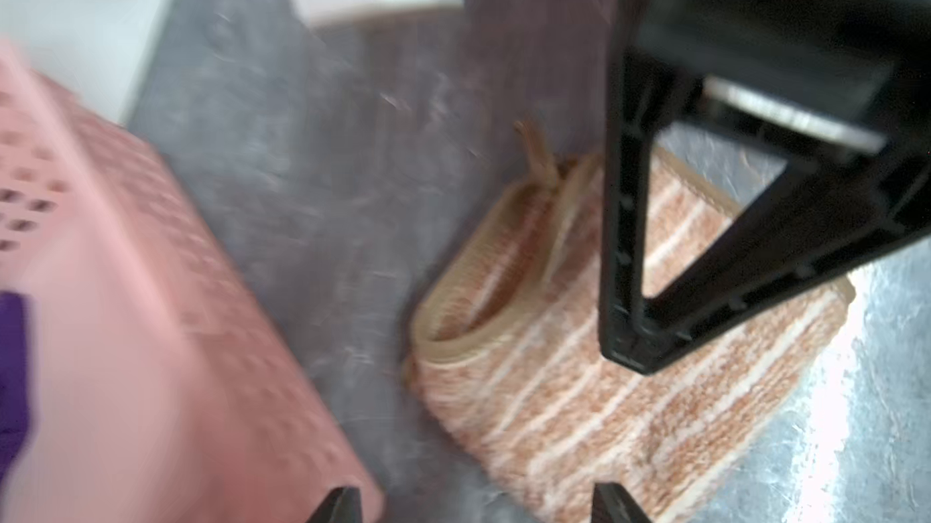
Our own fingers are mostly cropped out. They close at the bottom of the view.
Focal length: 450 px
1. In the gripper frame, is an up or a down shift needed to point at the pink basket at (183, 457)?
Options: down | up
down
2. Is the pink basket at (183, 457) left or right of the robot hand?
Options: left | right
left
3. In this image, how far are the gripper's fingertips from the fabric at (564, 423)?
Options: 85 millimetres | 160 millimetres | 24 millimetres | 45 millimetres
85 millimetres
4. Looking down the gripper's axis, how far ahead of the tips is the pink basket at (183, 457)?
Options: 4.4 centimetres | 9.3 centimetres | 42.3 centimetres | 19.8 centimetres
9.3 centimetres
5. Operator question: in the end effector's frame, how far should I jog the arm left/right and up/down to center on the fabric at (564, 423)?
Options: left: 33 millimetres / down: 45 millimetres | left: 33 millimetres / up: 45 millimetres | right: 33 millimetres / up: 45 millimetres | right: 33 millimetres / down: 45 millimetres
right: 33 millimetres / down: 45 millimetres
